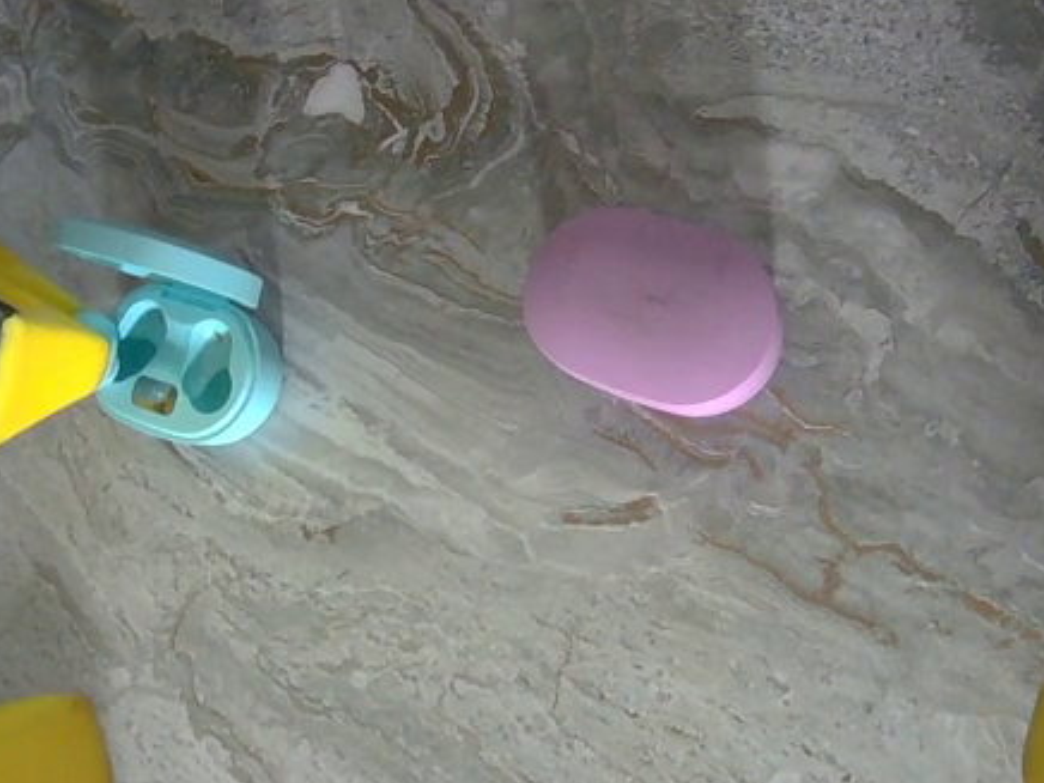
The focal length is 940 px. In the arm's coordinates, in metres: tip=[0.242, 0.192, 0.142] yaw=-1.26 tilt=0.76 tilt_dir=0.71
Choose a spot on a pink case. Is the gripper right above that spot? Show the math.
Pink case: at (654, 307)
Spot straight below the gripper: (761, 666)
Offset right in the image ≈ -0.013 m
Offset up in the image ≈ 0.075 m
Image right, in the arm's axes = (cos(yaw), sin(yaw)) = (cos(-1.26), sin(-1.26)) = (0.306, -0.952)
Image up, in the arm's axes = (-sin(yaw), cos(yaw)) = (0.952, 0.306)
Move = offset right × image right + offset up × image up = -0.013 × (0.306, -0.952) + 0.075 × (0.952, 0.306) = (0.067, 0.035) m
New position = tip + move = (0.242, 0.192) + (0.067, 0.035) = (0.309, 0.227) m
Distance to move = √(0.067² + 0.035²) = 0.076 m
Lined up (within 0.02 m)? 0.076 ≥ 0.02, so no
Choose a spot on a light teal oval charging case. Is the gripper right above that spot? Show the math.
Light teal oval charging case: at (197, 374)
Spot straight below the gripper: (761, 666)
Offset right in the image ≈ -0.142 m
Offset up in the image ≈ 0.077 m
Image right, in the arm's axes = (cos(yaw), sin(yaw)) = (cos(-1.26), sin(-1.26)) = (0.306, -0.952)
Image up, in the arm's axes = (-sin(yaw), cos(yaw)) = (0.952, 0.306)
Move = offset right × image right + offset up × image up = -0.142 × (0.306, -0.952) + 0.077 × (0.952, 0.306) = (0.030, 0.159) m
New position = tip + move = (0.242, 0.192) + (0.030, 0.159) = (0.272, 0.351) m
Distance to move = √(0.030² + 0.159²) = 0.162 m
Lined up (within 0.02 m)? 0.162 ≥ 0.02, so no
